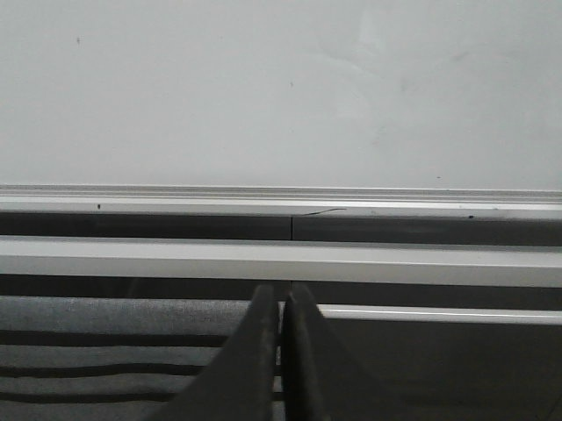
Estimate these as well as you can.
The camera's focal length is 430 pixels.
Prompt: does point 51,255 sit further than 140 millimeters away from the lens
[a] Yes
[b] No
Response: a

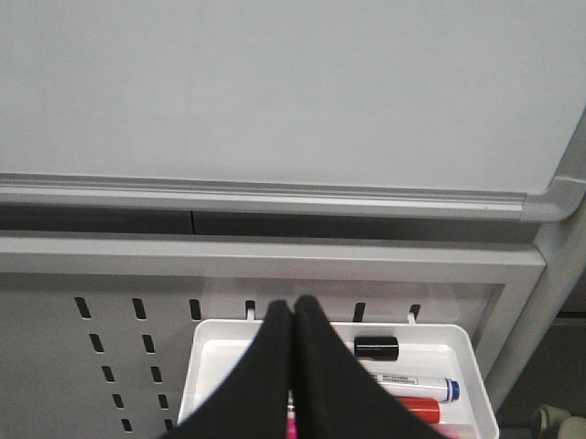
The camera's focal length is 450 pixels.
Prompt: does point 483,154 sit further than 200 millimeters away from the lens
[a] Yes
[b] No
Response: a

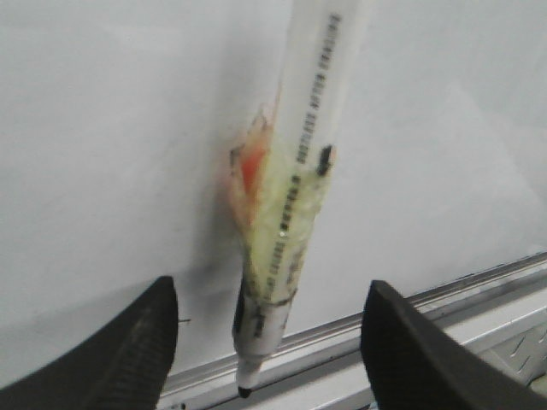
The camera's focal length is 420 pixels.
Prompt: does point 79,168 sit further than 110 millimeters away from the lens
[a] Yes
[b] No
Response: b

